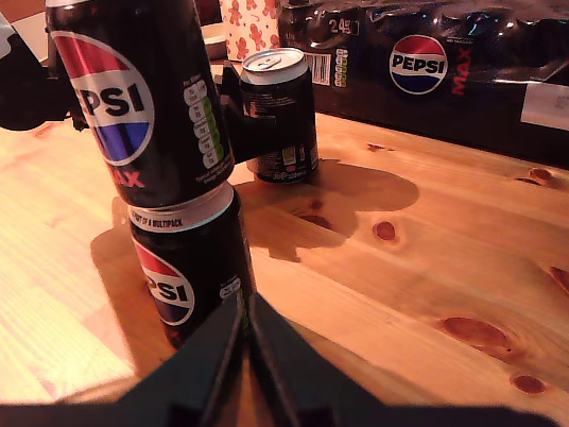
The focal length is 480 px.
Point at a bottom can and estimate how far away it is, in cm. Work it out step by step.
Pixel: (189, 273)
Edge pixels: (146, 278), (248, 252)
Size in pixels = sqrt((248 - 146)^2 + (278 - 252)^2) = 105 px
True size: about 6.1 cm
Depth = focal length * true size / size in pixels = 480 * 6.1 / 105 = 27.9 cm
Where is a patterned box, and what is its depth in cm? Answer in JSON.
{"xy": [257, 3], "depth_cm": 70.1}
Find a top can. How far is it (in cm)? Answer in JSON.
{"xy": [140, 88], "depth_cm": 20.4}
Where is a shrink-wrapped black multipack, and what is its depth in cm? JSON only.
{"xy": [443, 55], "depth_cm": 44.0}
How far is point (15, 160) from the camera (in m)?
0.610
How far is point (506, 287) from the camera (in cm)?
31.6
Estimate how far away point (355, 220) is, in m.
0.399
